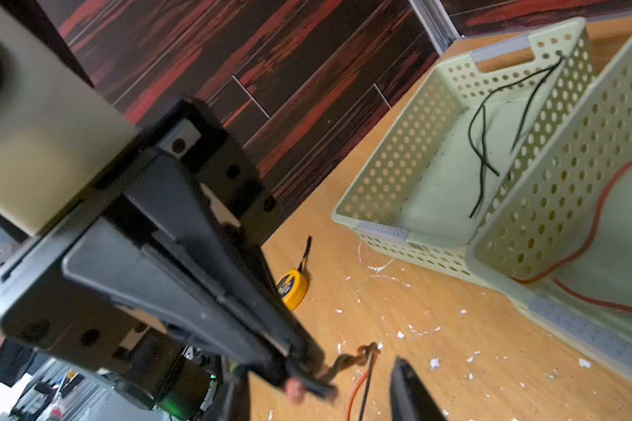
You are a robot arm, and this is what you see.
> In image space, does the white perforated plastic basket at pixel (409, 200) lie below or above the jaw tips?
Above
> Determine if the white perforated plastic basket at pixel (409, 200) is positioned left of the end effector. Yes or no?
No
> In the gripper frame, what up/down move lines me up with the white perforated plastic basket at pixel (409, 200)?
0.175 meters down
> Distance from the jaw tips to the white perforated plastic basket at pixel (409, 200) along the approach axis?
About 0.376 meters
